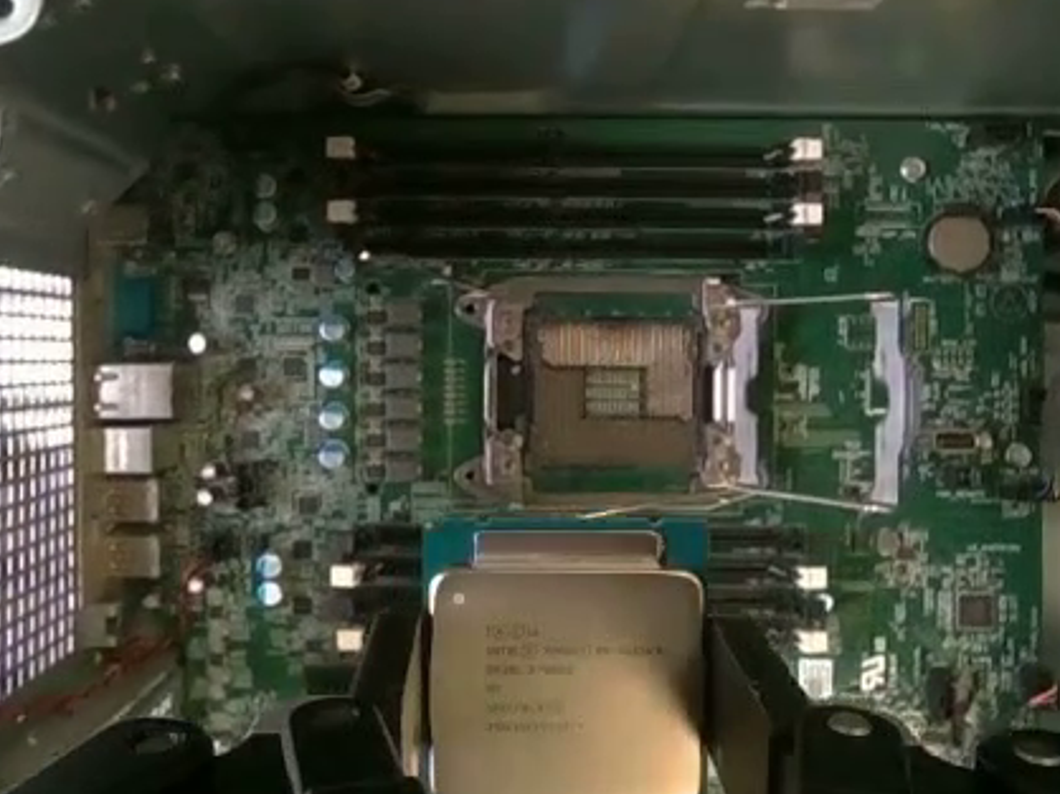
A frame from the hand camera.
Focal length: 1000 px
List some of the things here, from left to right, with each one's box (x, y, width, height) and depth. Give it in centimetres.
1. green computer motherboard: [107, 114, 945, 644], 33.4 cm
2. black ram slot: [335, 162, 489, 41], 33.3 cm
3. black ram slot: [347, 140, 470, 32], 33.3 cm
4. black ram slot: [352, 228, 444, 33], 33.3 cm
5. black ram slot: [352, 523, 71, 27], 33.4 cm
6. black ram slot: [352, 545, 69, 28], 33.0 cm
7. black ram slot: [355, 200, 436, 33], 33.3 cm
8. metal cpu socket: [454, 274, 312, 236], 33.3 cm
9. black ram slot: [710, 525, 96, 33], 33.1 cm
10. black ram slot: [710, 550, 86, 33], 32.8 cm

